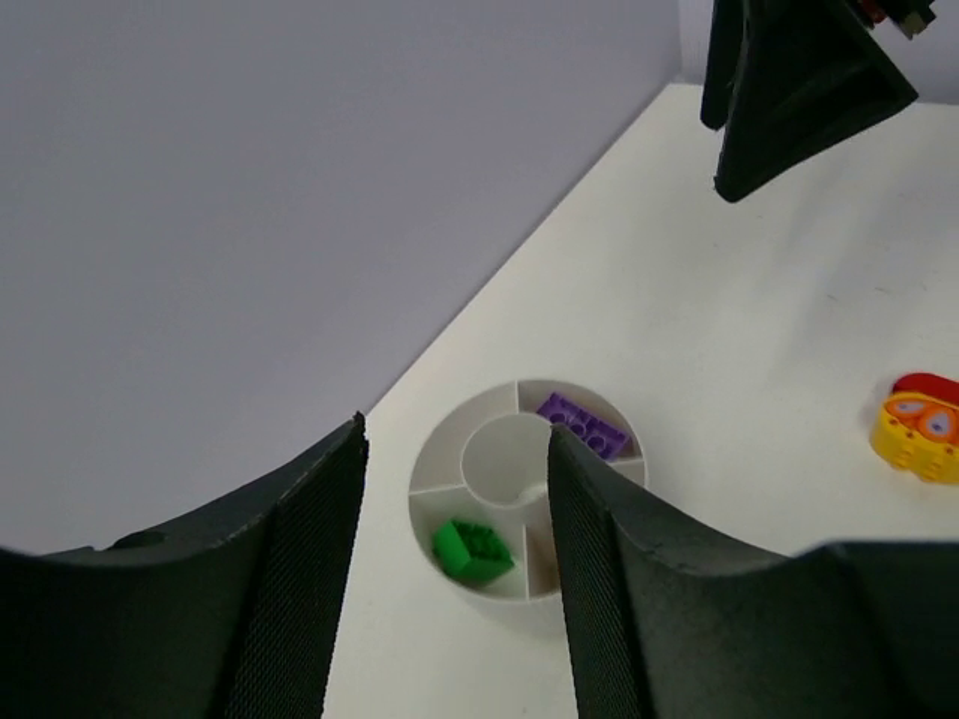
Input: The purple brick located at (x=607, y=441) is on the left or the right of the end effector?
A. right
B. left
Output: A
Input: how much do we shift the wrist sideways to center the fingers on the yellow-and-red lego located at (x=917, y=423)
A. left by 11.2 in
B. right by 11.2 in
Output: B
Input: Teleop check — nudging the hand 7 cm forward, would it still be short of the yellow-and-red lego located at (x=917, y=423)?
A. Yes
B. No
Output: A
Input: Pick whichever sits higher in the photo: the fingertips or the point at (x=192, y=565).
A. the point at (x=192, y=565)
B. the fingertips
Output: B
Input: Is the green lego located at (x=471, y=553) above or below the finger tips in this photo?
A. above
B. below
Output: B
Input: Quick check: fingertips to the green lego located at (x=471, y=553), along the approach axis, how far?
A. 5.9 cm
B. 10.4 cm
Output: A
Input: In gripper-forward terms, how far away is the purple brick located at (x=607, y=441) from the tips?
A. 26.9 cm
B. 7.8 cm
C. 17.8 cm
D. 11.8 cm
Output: D
